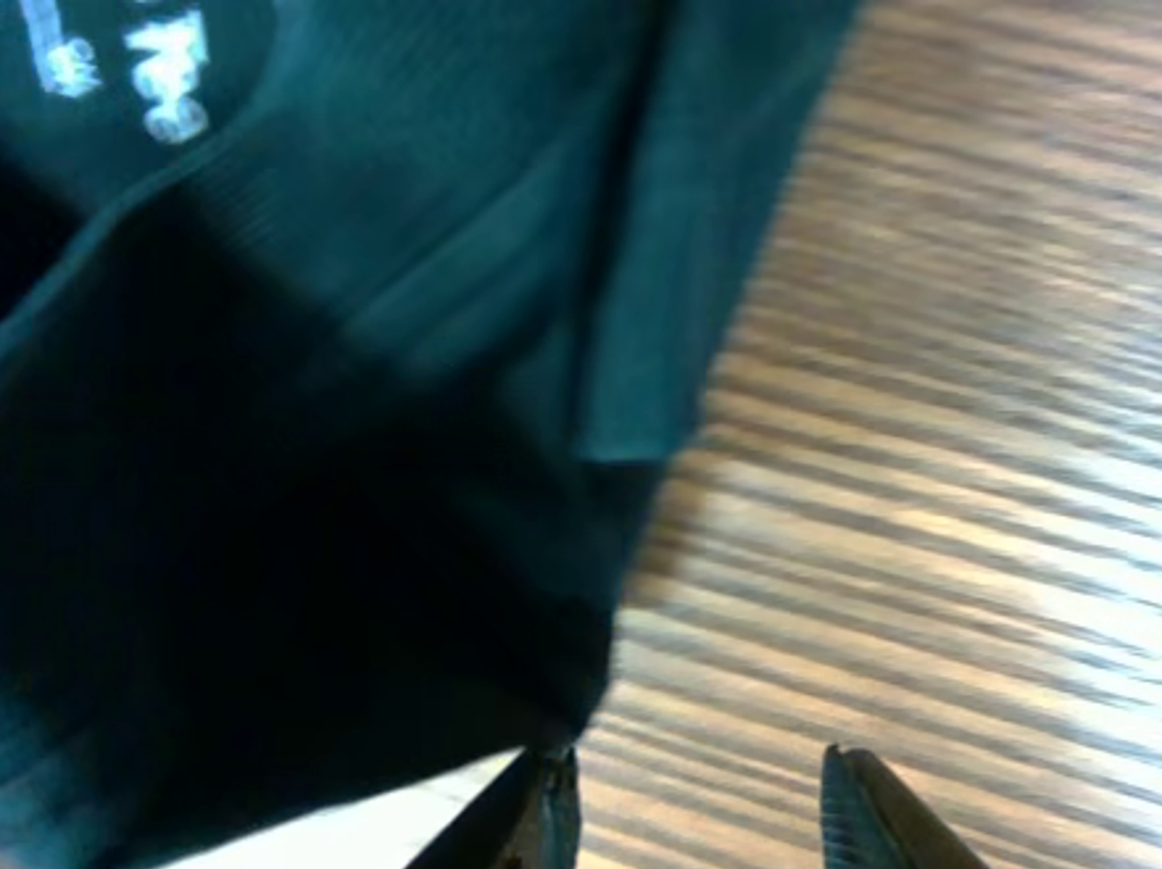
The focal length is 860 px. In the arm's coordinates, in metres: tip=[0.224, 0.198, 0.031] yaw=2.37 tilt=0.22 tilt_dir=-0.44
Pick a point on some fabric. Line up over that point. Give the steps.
Fabric: at (312, 251)
Where the gripper would land: (757, 566)
Offset right in the image: about -0.057 m
Offset up in the image: about 0.049 m
Image right, in the arm's axes = (cos(yaw), sin(yaw)) = (cos(2.37), sin(2.37)) = (-0.717, 0.697)
Image up, in the arm's axes = (-sin(yaw), cos(yaw)) = (-0.697, -0.717)
Move = offset right * image right + offset up * image up = -0.057 * (-0.717, 0.697) + 0.049 * (-0.697, -0.717) = (0.007, -0.075) m
Target = tip + move = (0.224, 0.198) + (0.007, -0.075) = (0.231, 0.123) m
Distance to move = sqrt(0.007^2 + (-0.075)^2) = 0.075 m
Lined up before moving (within 0.02 m)? 0.075 >= 0.02, so no
